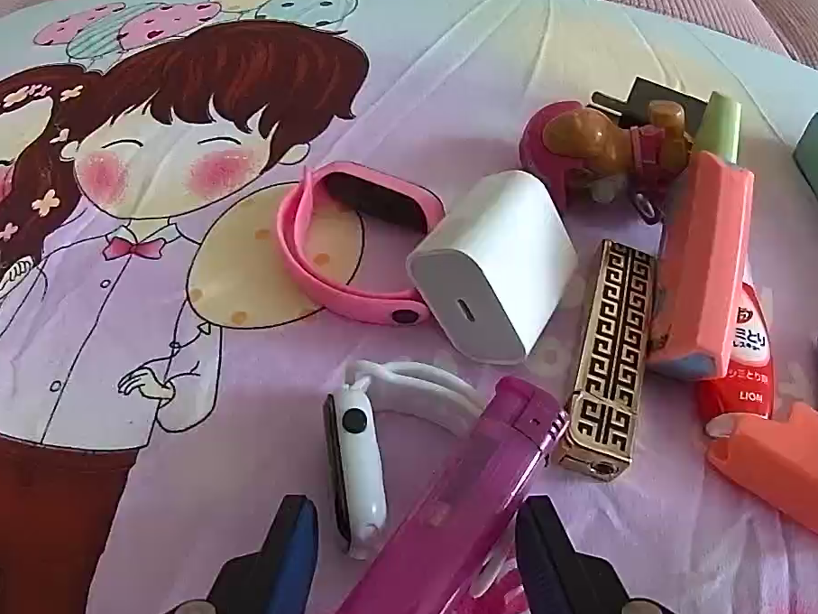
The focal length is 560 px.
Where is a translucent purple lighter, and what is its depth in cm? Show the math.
Position in the image: (445, 529)
Edge pixels: (410, 513), (483, 564)
Apparent size = √((483 - 410)² + (564 - 513)²) = 89 px
Physical size ≈ 1.9 cm
Depth = focal length × physical size / apparent size = 560 × 1.9 / 89 = 12.0 cm
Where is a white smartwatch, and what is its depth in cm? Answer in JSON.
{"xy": [360, 458], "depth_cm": 12.0}
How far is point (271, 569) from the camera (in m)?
0.09
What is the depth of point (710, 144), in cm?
15.0
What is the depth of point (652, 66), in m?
0.25
